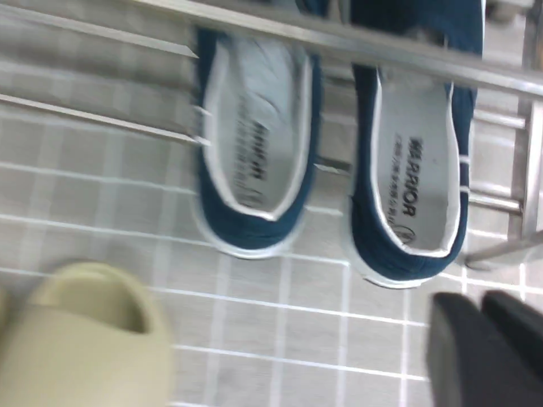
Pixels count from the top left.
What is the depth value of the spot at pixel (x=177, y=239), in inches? 16
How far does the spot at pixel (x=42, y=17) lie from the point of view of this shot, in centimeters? 45
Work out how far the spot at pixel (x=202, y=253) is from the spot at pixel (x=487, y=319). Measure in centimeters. 33
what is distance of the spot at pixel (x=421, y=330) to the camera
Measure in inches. 16
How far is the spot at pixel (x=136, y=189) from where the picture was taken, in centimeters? 43
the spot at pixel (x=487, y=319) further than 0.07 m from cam Yes
